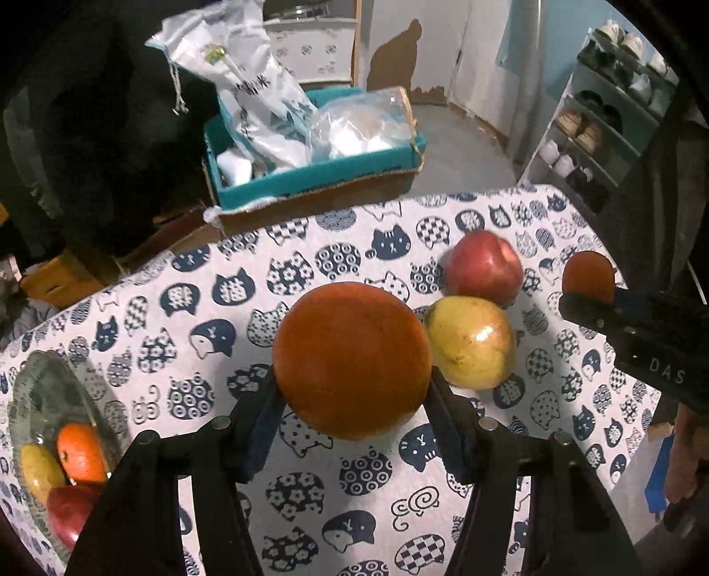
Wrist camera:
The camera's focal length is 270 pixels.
> depth of the point at (492,360)
0.172m.
> What's the distance to the point at (329,501) from the camera position?
0.154m.
> Which is at a greater distance from the camera, the point at (309,154) or the point at (574,236)?
The point at (309,154).
> The point at (574,236) from the point at (492,360), distance?
0.292m.
> What's the length of the vector from the point at (344,378) to the point at (309,154)?
0.406m.
> Camera distance of the point at (417,291)?
0.249m.
> So how far is the point at (487,425) from the point at (329,501)?
0.145m.
> The point at (344,378) is less than 0.2m from camera, true?
Yes.
